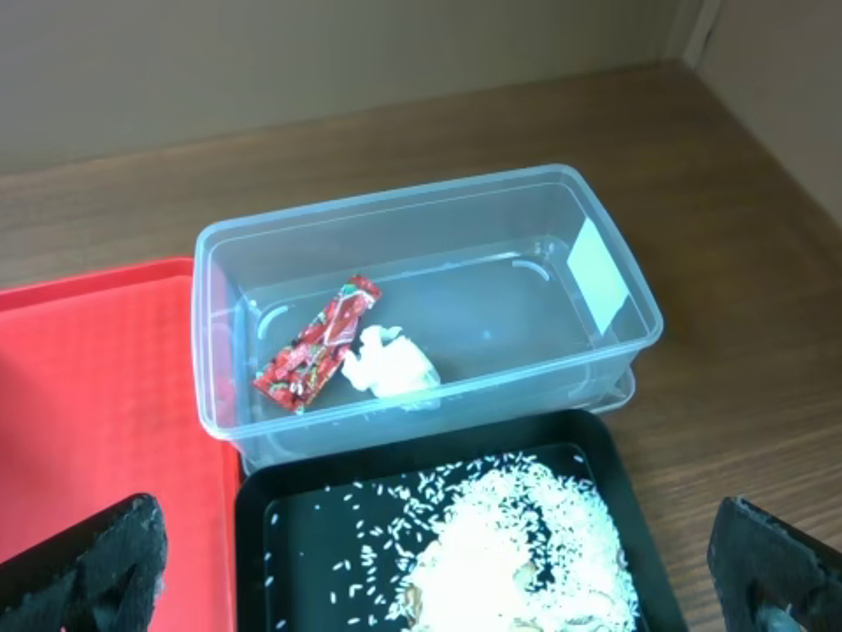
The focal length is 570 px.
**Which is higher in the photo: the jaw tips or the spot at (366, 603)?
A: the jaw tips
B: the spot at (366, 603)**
A

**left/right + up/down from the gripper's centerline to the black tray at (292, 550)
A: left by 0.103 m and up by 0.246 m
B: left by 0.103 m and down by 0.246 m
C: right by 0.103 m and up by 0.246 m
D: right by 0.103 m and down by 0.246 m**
B

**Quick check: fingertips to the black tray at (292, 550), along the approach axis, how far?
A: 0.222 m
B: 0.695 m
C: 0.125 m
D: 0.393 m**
A

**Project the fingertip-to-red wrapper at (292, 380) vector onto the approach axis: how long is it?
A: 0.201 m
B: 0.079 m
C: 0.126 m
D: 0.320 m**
D

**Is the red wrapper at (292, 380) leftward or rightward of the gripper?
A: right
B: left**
B

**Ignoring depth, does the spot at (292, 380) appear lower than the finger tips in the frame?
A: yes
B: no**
B

